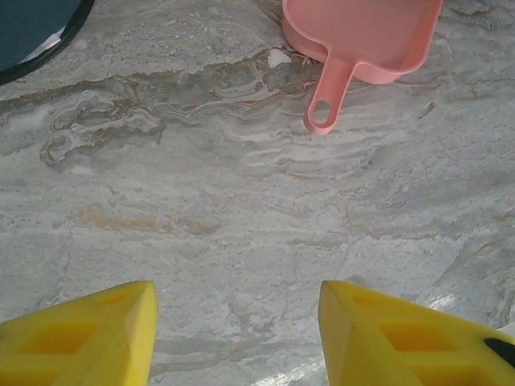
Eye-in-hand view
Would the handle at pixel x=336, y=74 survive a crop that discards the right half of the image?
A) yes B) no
B) no

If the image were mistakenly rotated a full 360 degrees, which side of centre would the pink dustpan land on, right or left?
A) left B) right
B) right

